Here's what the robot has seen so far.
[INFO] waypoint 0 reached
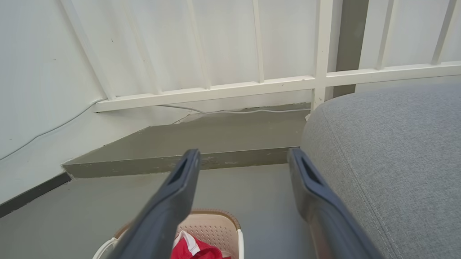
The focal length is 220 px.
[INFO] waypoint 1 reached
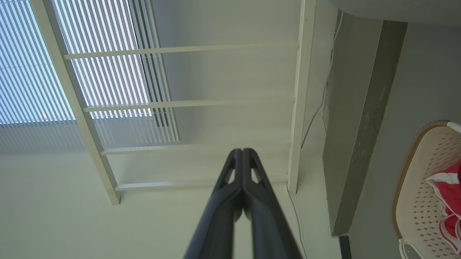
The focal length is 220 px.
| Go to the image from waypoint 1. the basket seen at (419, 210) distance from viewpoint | 457mm |
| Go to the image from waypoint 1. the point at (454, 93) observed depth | 462mm |
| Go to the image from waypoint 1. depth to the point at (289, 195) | 1032mm |
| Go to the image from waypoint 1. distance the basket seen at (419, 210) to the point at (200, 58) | 896mm |
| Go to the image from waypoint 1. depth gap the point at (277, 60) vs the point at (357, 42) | 281mm |
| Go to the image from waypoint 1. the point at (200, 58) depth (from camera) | 973mm |
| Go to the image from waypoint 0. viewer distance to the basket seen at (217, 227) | 490mm |
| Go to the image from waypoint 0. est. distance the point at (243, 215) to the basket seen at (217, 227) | 159mm |
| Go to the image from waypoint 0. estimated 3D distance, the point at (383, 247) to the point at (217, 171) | 633mm |
